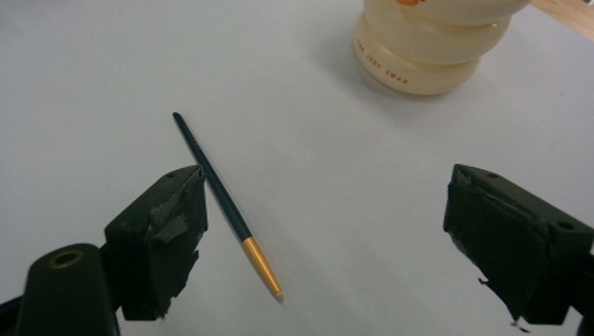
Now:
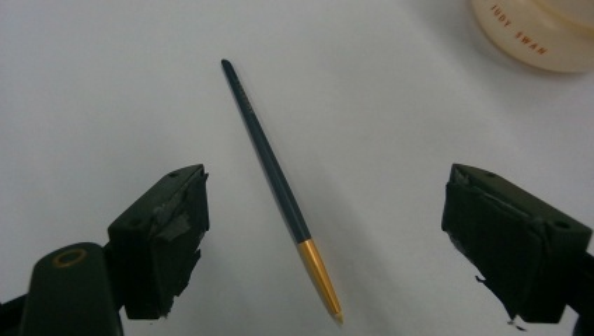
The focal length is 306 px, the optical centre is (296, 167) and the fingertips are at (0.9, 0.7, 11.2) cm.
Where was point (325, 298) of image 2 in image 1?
[266, 281]
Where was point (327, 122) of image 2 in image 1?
[261, 151]
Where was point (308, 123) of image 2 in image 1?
[247, 154]
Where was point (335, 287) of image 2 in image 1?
[275, 272]
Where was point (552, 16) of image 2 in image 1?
[407, 60]
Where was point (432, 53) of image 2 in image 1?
[334, 92]
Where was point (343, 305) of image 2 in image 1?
[284, 286]
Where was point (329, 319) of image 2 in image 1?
[273, 300]
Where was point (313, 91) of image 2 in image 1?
[248, 130]
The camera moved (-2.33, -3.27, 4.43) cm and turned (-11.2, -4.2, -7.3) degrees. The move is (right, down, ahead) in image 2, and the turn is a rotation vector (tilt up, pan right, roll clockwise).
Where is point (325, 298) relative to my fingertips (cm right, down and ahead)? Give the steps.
Match in image 1: (266, 281)
Lens distortion: small
Without the rotation = (266, 281) rotated by (11.2, 4.2, 7.3) degrees = (280, 213)
Disparity in y = 213 − 298 = -85 px
Pixels from centre = 213 − 167 = 46 px
Depth = (focal length × move down − pixels from centre × move ahead) / disparity = (306 × (-3.27) − 46 × 4.43) / (-85) = (-1000.62 − 203.78) / (-85) = -1204.4 / (-85) = 14.2 cm
Right of the camera = (x − centre x) × depth / focal length = (325 − 296) × 14.2 / 306 = 1.3 cm
Down from the camera = (y − centre y) × depth / focal length = (298 − 167) × 14.2 / 306 = 6.1 cm
From the fingertips = (right, down, depth) − fingertips = (1.3, 6.1, 14.2) − (0.9, 0.7, 11.2) = (0.4, 5.4, 3.0) cm
Between the fingers? no
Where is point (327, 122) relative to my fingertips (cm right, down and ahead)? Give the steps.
Match in image 1: (261, 151)
Lens distortion: small
Without the rotation = (261, 151) rotated by (11.2, 4.2, 7.3) degrees = (289, 87)
Disparity in x = 289 − 327 = -38 px
Pixels from centre = 289 − 296 = -7 px
Depth = (focal length × move right − pixels from centre × move ahead) / disparity = (306 × (-2.33) − (-7) × 4.43) / (-38) = (-712.98 − (-31.01)) / (-38) = -681.97 / (-38) = 17.9 cm
Right of the camera = (x − centre x) × depth / focal length = (327 − 296) × 17.9 / 306 = 1.8 cm
Down from the camera = (y − centre y) × depth / focal length = (122 − 167) × 17.9 / 306 = -2.6 cm
From the fingertips = (right, down, depth) − fingertips = (1.8, -2.6, 17.9) − (0.9, 0.7, 11.2) = (0.9, -3.3, 6.7) cm
Between the fingers? no
